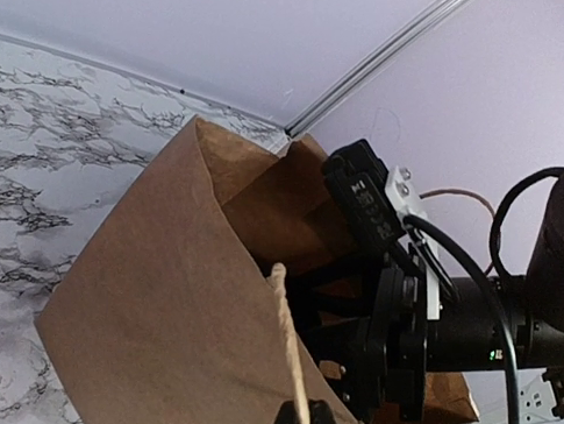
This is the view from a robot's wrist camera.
> Which one is farther, camera-wise: point x=370, y=124 or point x=187, y=373?
Point x=370, y=124
> If you measured from the camera, would point x=37, y=128 or point x=154, y=407 be closer?
Point x=154, y=407
> What's the distance to point x=561, y=292 from the camera position?
~13.5 cm
> Give me the depth of point x=105, y=308.
~24.9 cm
> Give the depth of point x=23, y=29 relative to the camera.
~51.6 cm
> Measure the straight-line distance from point x=561, y=292 to point x=154, y=407.
~25.4 cm
